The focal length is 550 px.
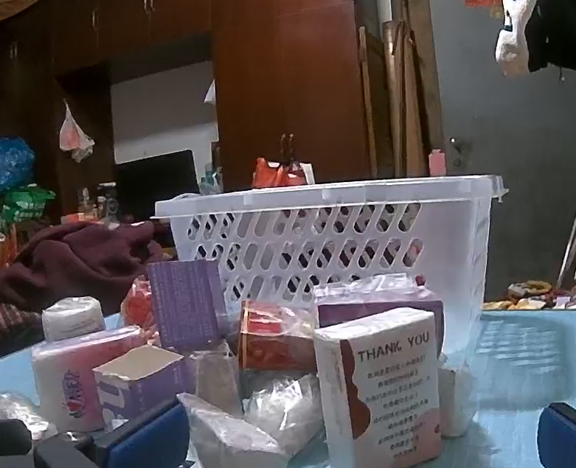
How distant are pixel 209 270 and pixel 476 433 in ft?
0.606

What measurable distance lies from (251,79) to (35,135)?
5.239 ft

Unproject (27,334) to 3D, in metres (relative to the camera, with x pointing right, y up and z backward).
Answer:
(-0.571, -0.204, -1.087)

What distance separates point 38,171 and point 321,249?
3392 millimetres

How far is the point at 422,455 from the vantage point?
23.7cm

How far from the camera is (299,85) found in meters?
2.649

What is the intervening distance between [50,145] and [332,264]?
10.916 feet

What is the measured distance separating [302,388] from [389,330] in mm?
76

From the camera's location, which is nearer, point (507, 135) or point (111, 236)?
point (111, 236)

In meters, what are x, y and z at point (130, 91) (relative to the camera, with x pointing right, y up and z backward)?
(-1.096, 0.979, -3.603)

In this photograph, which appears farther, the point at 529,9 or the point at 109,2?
the point at 109,2

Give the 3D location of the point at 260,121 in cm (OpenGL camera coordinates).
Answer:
(-14.5, 56.8, -274.2)

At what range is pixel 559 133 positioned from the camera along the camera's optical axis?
8.329 feet

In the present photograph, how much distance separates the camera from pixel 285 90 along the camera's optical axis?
267.7 centimetres

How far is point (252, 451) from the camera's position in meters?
0.213

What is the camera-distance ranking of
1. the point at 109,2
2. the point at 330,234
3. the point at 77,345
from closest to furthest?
the point at 77,345 → the point at 330,234 → the point at 109,2

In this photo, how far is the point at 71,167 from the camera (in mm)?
3347

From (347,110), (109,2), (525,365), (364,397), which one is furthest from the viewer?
(109,2)

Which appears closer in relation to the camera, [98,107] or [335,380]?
[335,380]

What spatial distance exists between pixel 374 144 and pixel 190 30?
1193mm

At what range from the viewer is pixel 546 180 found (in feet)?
8.458

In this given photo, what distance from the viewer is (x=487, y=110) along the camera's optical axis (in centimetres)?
264.7

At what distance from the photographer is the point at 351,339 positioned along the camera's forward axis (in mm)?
220
